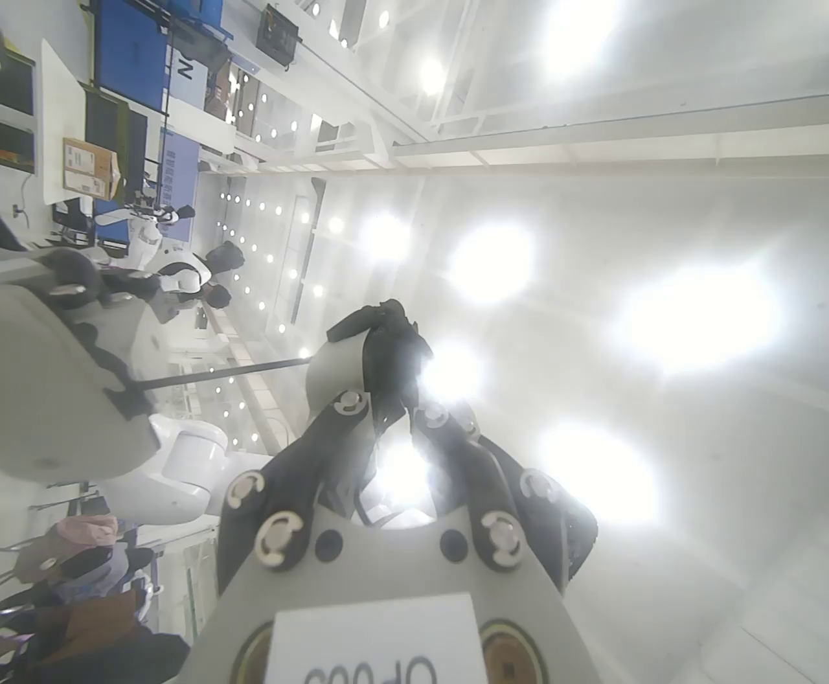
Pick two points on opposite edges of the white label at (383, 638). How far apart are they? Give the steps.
Real span ≈ 3.3 cm
Edge pixels: (272, 638), (478, 638)
Span in the image = 478 − 272 = 206 px
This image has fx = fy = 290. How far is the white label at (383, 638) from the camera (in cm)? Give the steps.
Depth = focal length × real span / span in the image = 290 × 3.3 / 206 = 4.6 cm
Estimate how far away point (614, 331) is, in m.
3.19
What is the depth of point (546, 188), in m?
3.66
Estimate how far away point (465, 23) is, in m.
4.13
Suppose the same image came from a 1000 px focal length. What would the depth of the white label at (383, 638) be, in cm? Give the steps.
Depth = focal length × real span / span in the image = 1000 × 3.3 / 206 = 16.0 cm
